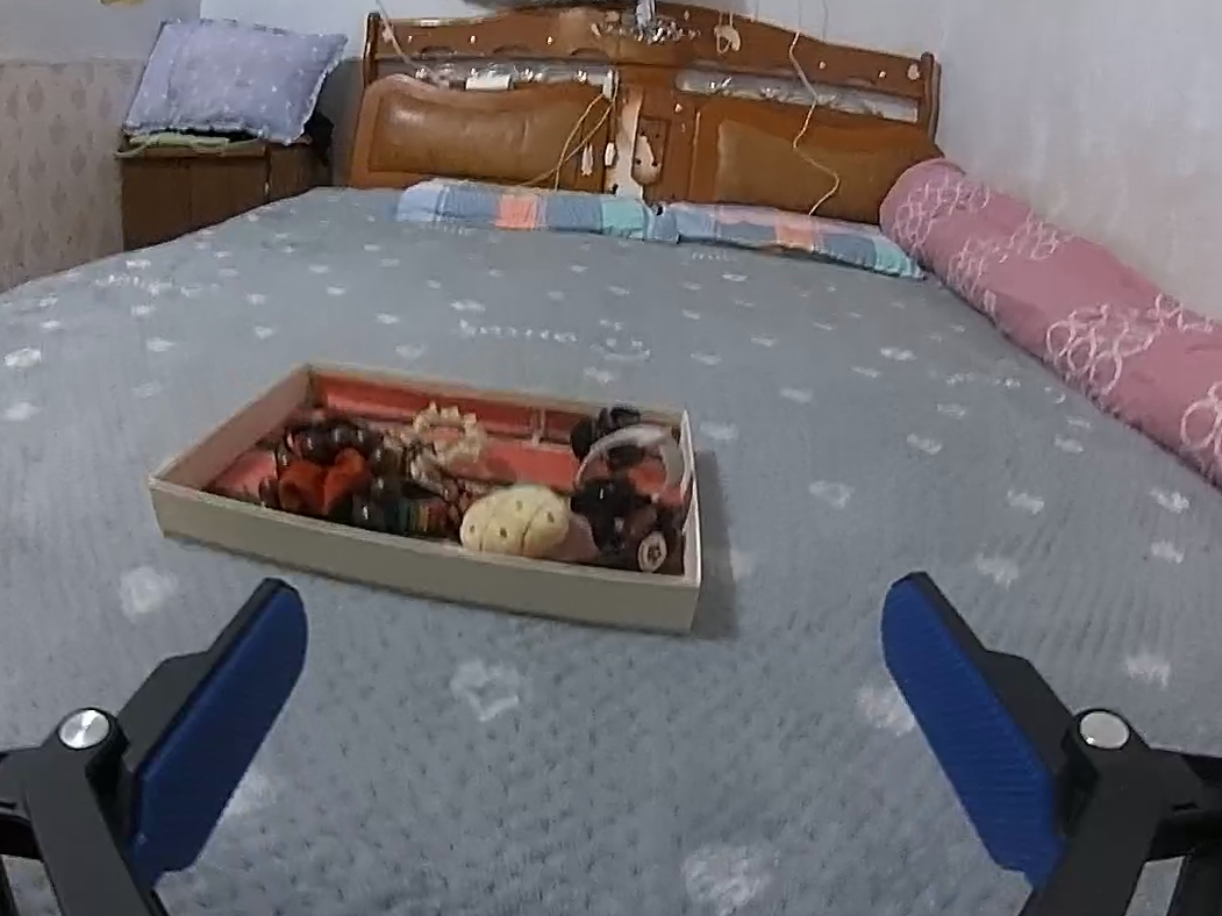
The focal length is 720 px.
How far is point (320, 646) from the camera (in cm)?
32.1
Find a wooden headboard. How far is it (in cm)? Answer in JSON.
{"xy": [714, 104], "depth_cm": 199.2}
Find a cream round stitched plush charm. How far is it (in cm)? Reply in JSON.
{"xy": [527, 519], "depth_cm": 39.0}
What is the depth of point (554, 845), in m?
0.23
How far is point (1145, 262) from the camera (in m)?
0.98
